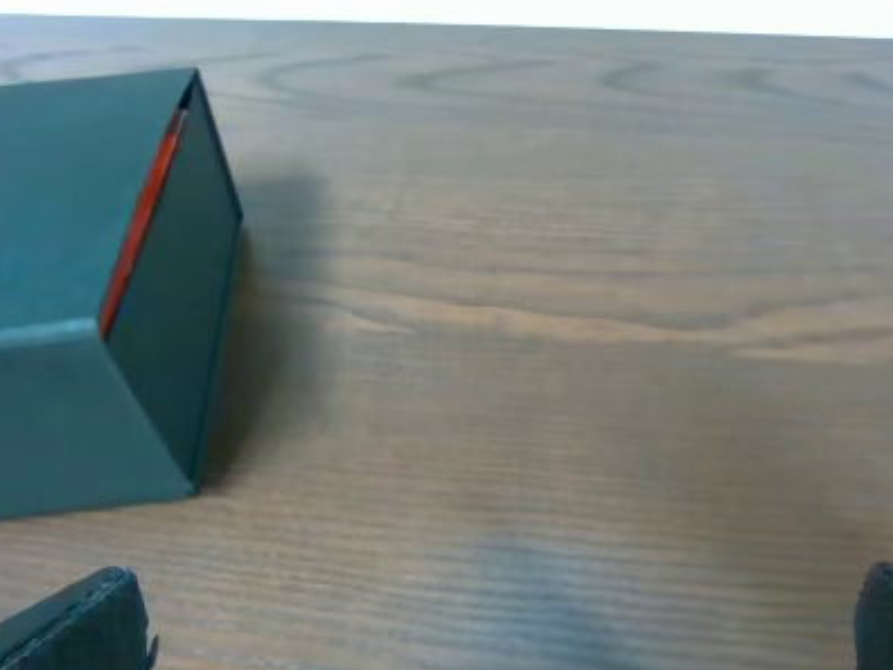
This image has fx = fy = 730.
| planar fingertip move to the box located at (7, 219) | Left 161 mm / up 12 mm |
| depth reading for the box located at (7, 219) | 241 mm |
